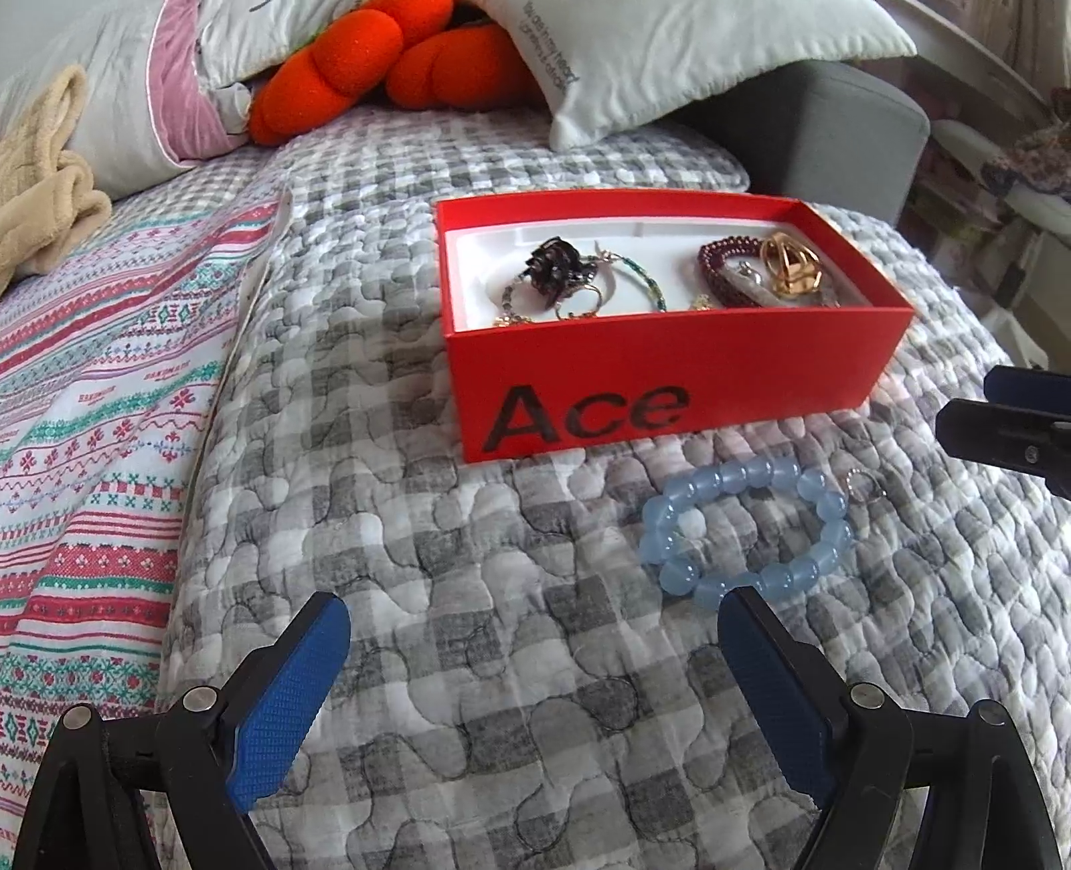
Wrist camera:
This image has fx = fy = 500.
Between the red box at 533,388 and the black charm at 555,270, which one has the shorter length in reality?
the black charm
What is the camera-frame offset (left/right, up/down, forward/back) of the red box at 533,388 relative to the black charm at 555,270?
left by 8 mm, then down by 45 mm, then back by 18 mm
